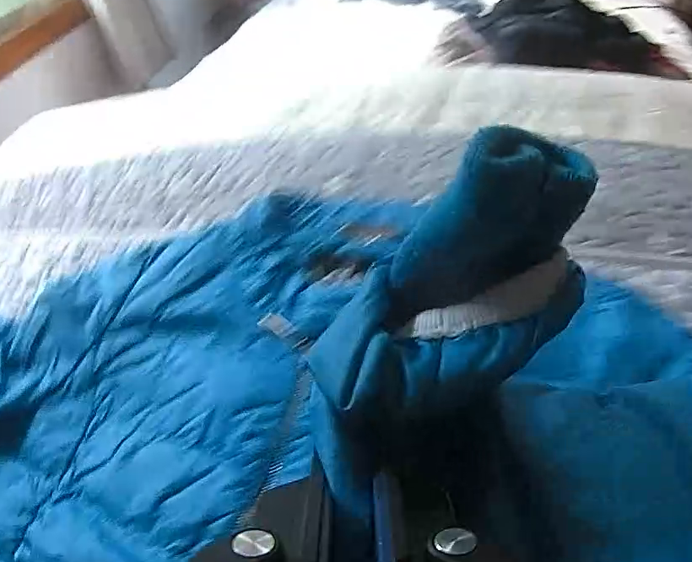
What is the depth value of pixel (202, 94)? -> 26.1 in
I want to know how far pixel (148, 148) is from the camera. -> 22.8 in
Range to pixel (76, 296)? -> 14.6 in
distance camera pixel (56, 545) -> 8.9 in
